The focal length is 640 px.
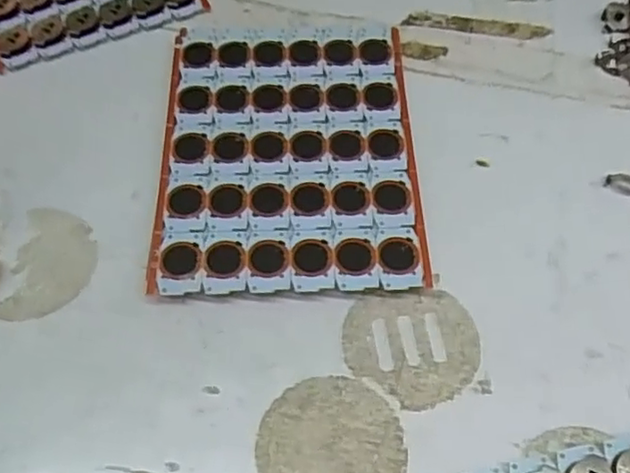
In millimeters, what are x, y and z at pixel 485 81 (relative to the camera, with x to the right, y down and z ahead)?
(89, -81, 335)

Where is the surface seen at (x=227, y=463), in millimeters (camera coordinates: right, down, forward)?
(-32, 84, 236)

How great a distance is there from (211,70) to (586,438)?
0.787ft

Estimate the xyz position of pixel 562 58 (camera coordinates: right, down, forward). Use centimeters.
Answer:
(13.3, -9.6, 34.4)

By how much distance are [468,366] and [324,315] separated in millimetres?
61

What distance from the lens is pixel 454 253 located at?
28.1 centimetres

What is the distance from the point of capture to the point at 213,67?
33.0 centimetres

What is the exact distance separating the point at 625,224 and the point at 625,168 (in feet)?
0.109

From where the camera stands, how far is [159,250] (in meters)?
0.273

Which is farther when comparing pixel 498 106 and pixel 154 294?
pixel 498 106

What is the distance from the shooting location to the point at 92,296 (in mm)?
269

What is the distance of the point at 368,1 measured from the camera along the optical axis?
0.368 m

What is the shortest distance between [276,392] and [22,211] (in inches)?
5.62

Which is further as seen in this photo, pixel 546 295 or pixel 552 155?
pixel 552 155

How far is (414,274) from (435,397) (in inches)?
1.99

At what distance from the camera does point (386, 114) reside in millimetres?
312

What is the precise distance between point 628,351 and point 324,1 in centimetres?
24.3

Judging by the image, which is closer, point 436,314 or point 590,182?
point 436,314

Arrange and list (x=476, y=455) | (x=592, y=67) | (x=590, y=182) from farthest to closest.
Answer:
(x=592, y=67) → (x=590, y=182) → (x=476, y=455)

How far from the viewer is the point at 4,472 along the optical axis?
0.233m

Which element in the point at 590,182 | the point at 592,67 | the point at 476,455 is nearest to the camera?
the point at 476,455

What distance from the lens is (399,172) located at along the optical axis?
29.5 centimetres

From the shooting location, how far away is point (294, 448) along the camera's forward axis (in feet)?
0.783
